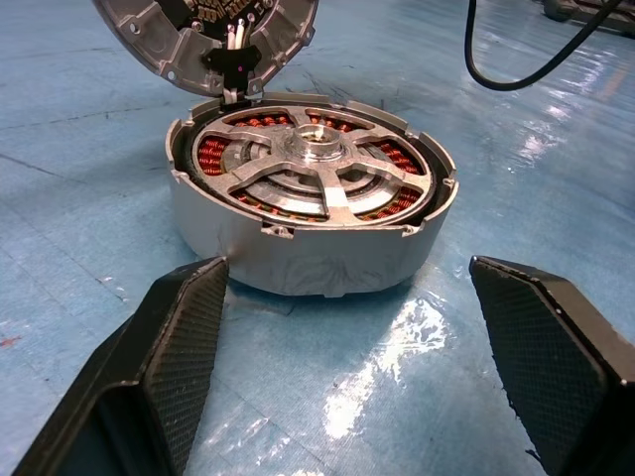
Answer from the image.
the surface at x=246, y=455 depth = 8 cm
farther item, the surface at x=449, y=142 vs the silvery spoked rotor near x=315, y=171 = The surface at x=449, y=142
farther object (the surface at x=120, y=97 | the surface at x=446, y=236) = The surface at x=120, y=97
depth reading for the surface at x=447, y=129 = 24 cm
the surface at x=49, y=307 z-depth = 10 cm
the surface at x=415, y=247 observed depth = 11 cm
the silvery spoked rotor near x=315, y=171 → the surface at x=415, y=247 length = 4 cm
